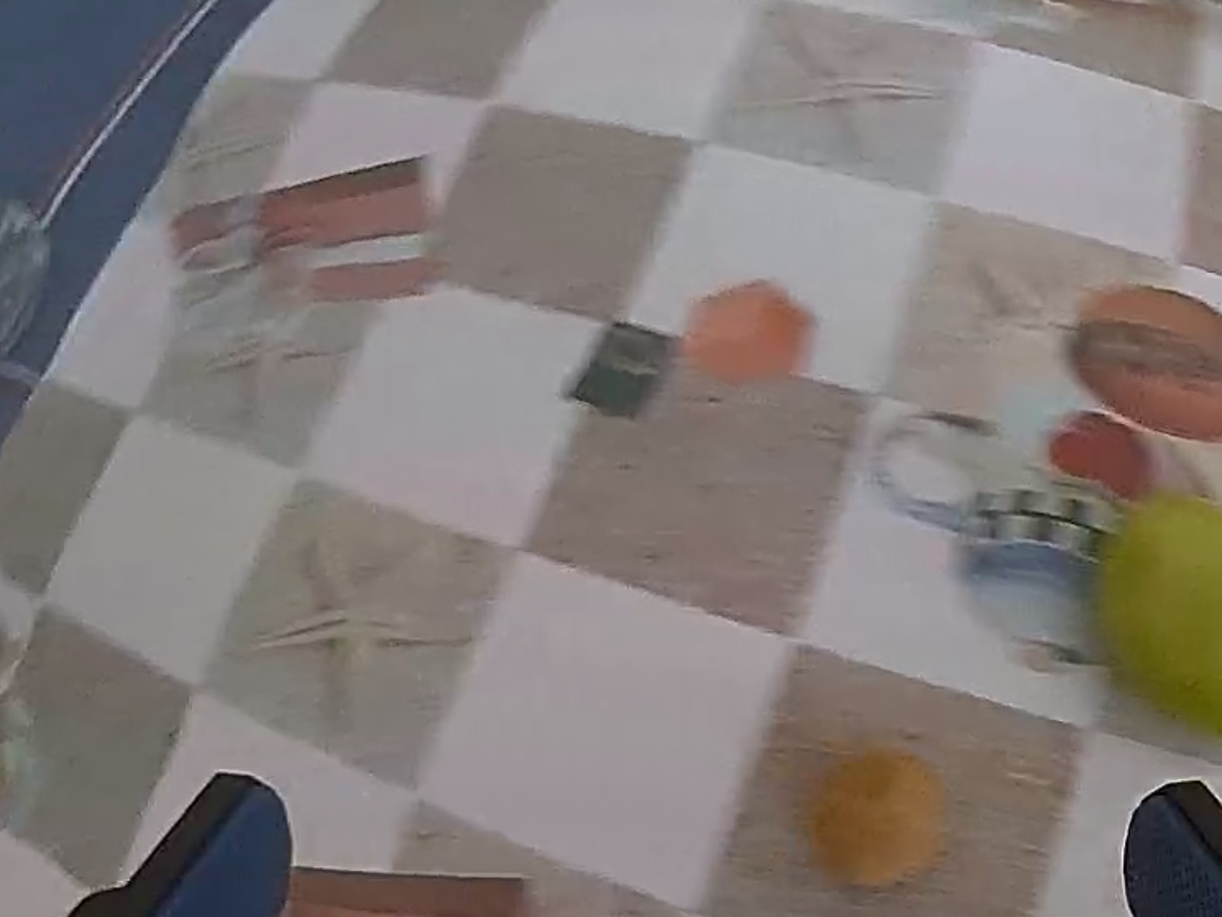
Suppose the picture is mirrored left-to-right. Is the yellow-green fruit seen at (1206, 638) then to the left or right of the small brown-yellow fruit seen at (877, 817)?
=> Left
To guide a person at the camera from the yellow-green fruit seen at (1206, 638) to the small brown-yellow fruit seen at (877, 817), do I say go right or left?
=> Left
